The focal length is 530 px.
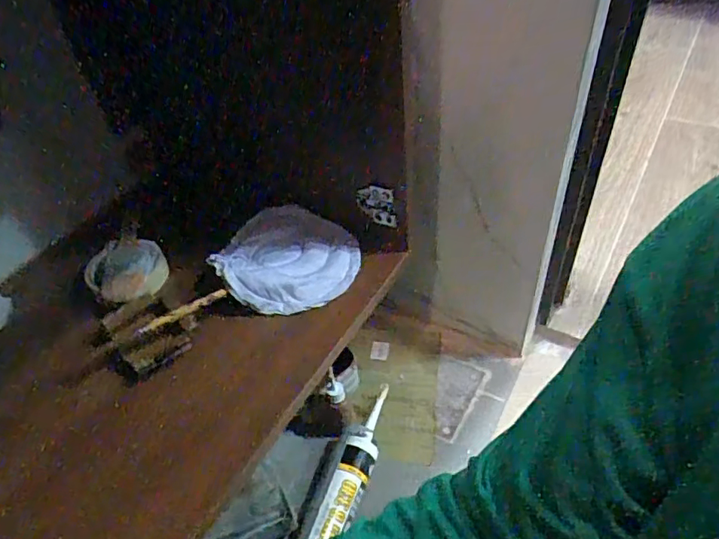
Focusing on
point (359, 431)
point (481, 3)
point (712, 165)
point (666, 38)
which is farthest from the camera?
point (666, 38)

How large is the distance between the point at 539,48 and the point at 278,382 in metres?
0.462

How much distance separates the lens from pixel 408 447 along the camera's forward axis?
0.704 meters

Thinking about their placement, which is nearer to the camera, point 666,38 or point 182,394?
point 182,394

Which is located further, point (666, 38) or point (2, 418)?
point (666, 38)

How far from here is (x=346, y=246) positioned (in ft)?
2.034

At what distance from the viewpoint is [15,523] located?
53.8 cm

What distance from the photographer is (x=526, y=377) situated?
768 millimetres

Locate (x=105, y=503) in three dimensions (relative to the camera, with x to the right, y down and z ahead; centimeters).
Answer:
(-27.8, 25.7, 58.2)

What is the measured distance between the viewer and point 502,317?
2.656 feet

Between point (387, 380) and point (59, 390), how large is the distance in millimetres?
422

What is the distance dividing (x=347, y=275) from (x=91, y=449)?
0.338 metres

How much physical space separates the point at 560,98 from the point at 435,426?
443 millimetres

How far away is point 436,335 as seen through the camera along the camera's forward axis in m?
0.807

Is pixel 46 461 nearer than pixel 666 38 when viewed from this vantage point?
Yes

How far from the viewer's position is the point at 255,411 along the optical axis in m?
0.650

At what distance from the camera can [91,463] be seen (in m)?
0.581

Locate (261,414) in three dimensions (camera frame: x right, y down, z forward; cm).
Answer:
(-12.1, 17.9, 65.6)

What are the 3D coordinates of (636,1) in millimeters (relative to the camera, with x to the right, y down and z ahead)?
(290, -281, 558)

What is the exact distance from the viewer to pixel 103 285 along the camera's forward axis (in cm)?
56.4

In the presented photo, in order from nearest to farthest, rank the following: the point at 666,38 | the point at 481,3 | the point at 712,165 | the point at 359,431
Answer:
the point at 481,3
the point at 359,431
the point at 712,165
the point at 666,38

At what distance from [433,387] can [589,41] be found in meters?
0.482

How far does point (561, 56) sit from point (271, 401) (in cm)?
50.1
